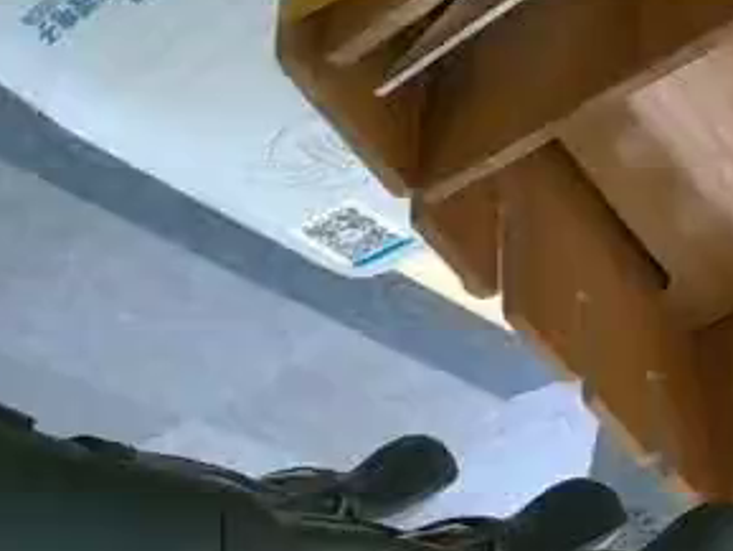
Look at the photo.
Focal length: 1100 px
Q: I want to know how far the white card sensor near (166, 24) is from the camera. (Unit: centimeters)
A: 24.2 cm
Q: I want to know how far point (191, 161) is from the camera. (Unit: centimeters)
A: 28.0 cm
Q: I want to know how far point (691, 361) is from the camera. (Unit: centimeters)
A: 25.1 cm
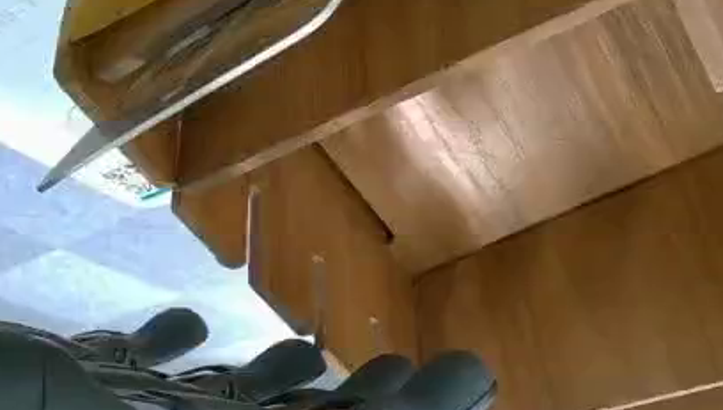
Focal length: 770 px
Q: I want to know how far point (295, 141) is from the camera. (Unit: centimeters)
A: 14.5 cm
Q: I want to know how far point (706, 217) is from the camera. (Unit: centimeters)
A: 18.8 cm
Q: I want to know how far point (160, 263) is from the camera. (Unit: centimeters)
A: 223.2 cm
